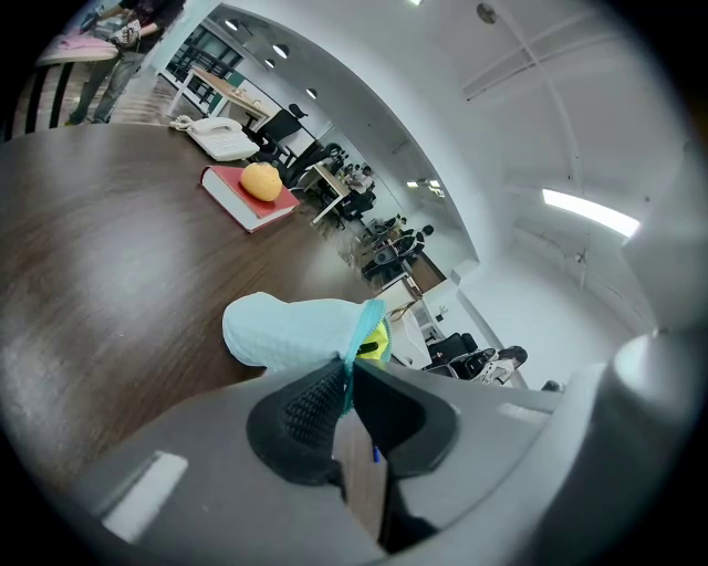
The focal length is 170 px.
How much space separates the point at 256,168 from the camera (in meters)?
0.29

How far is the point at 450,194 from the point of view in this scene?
2308 mm

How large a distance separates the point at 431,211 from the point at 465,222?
2.85 m

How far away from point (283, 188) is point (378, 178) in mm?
5678

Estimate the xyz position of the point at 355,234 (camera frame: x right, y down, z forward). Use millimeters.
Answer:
(192, -1367, 4841)

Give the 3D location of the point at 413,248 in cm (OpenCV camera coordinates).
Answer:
(141.4, -72.1, 350.2)

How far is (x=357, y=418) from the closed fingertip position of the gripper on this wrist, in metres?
0.25

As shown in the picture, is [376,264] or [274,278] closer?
[274,278]

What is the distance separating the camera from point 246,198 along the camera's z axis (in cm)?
29.6

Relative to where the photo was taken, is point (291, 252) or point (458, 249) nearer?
point (291, 252)

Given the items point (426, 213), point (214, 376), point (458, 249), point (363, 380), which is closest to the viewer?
point (363, 380)

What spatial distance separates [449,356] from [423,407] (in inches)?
106.99

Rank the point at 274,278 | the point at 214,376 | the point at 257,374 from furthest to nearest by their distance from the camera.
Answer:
the point at 274,278 > the point at 257,374 > the point at 214,376

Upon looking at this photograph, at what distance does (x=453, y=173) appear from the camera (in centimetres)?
213.2

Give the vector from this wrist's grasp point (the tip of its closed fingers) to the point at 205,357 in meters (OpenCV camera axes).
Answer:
(-0.173, 0.035, 0.035)

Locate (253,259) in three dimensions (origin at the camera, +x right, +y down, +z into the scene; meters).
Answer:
(-0.186, -0.042, 0.298)

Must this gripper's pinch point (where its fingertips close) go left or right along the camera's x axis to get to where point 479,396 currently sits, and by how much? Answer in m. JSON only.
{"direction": "right", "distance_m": 0.044}

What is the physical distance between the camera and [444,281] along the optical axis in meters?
3.37

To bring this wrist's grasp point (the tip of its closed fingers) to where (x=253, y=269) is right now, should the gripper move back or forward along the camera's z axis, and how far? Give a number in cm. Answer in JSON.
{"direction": "forward", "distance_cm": 17.4}

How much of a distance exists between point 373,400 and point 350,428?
241 millimetres

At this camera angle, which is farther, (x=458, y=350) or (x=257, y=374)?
(x=458, y=350)

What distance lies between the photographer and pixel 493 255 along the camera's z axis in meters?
2.76

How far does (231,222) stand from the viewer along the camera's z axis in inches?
11.57

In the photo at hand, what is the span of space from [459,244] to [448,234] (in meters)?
0.58

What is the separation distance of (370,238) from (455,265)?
2.79m

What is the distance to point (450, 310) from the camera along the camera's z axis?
288.1cm

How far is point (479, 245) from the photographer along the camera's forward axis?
8.845 ft
